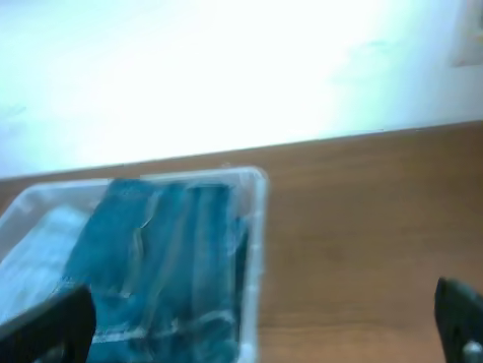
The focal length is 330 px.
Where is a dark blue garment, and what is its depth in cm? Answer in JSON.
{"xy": [153, 259], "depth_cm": 38.7}
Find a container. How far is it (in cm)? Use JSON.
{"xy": [78, 193], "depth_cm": 51.8}
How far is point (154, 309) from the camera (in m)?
0.336
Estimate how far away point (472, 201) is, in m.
0.522
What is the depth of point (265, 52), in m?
0.599
